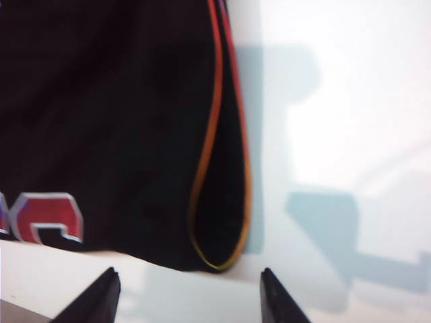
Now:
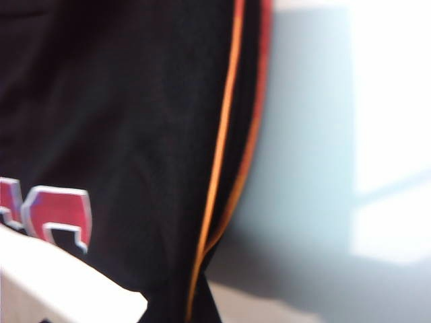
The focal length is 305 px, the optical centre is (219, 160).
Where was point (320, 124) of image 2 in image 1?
[251, 139]
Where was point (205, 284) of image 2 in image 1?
on the gripper
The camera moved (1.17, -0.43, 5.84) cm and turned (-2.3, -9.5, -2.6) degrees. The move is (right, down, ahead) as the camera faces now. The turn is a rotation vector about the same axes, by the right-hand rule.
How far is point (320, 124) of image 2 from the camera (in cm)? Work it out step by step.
Match in image 1: (251, 139)
Lens distortion: small
Without the rotation = (251, 139) rotated by (2.3, 9.5, 2.6) degrees = (305, 128)
Disparity in x = 305 − 320 = -15 px
Pixels from centre = 305 − 219 = 86 px
Depth = (focal length × move right − pixels from centre × move ahead) ÷ disparity = (305 × 1.17 − 86 × 5.84) ÷ (-15) = (356.85 − 502.24) ÷ (-15) = -145.39 ÷ (-15) = 9.7 cm
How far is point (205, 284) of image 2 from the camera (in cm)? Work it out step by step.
Match in image 1: it moves with the camera, so can't triangulate
Depth by eye ≈ 8.7 cm
